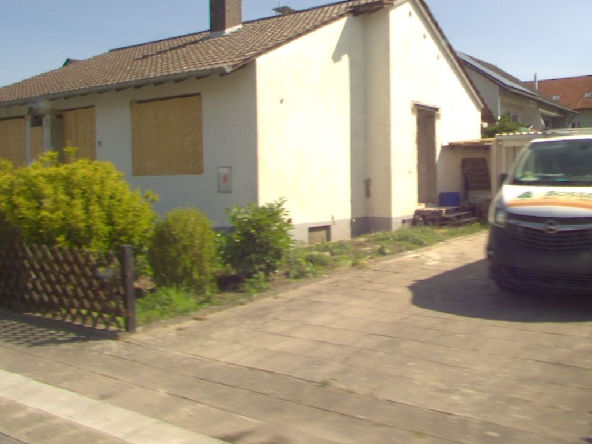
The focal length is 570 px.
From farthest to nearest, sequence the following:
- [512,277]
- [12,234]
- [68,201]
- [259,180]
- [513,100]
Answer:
[513,100] > [259,180] > [12,234] > [68,201] > [512,277]

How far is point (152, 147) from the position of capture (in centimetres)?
1324

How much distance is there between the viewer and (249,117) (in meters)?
11.3

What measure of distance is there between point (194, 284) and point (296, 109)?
573cm

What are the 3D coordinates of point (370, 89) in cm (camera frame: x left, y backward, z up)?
(-186, -1382, 316)

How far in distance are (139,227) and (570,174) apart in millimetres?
5842

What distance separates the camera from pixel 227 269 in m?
8.54

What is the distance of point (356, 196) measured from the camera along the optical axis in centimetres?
1374

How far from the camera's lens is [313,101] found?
40.4ft

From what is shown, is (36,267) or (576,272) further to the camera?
(36,267)

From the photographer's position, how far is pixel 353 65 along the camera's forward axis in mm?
13409

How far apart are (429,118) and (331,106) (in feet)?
13.1

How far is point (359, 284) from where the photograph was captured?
25.0 feet

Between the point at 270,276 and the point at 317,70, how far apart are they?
6018mm

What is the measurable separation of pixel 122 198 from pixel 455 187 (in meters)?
11.3

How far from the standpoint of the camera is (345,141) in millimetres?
13294

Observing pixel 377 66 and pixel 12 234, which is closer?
pixel 12 234

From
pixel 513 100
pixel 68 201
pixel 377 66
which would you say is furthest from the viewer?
pixel 513 100

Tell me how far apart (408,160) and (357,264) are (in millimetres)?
6070

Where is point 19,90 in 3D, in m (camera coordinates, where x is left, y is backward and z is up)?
(7.60, -17.19, 3.59)

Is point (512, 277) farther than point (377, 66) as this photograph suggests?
No

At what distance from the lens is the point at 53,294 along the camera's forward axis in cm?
658

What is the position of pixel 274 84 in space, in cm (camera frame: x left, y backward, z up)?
(41, -1136, 263)
